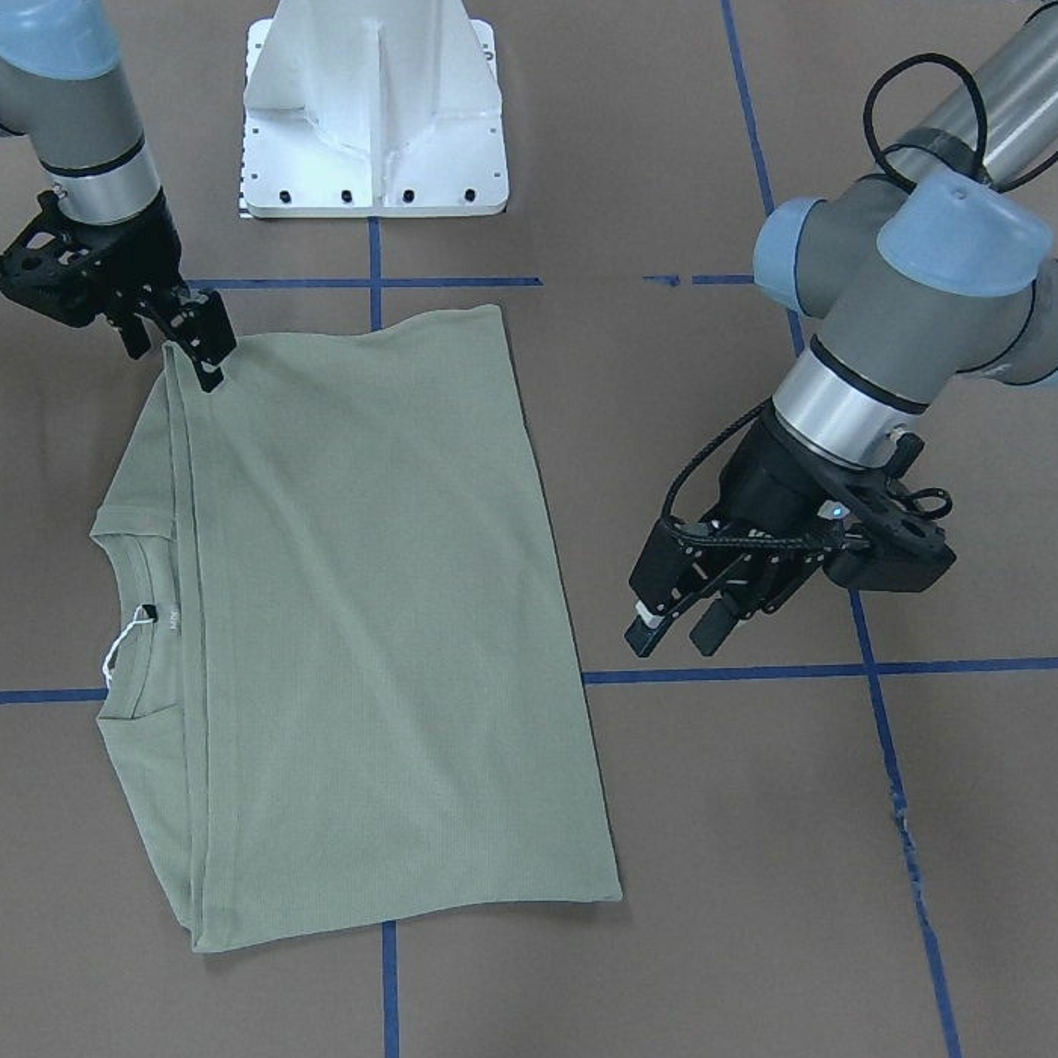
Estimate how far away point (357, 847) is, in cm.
77.1
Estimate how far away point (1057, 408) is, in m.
0.97
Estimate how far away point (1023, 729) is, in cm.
84.3
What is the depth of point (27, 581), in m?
0.85
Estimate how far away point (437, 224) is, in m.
1.02
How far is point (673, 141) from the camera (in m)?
1.09
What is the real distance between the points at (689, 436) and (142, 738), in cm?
53.5
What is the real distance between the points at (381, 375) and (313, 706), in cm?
30.1
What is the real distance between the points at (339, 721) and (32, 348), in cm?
46.1
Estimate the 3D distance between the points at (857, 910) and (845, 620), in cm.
23.5
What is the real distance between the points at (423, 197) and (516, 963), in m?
0.70
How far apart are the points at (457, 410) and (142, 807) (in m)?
0.41
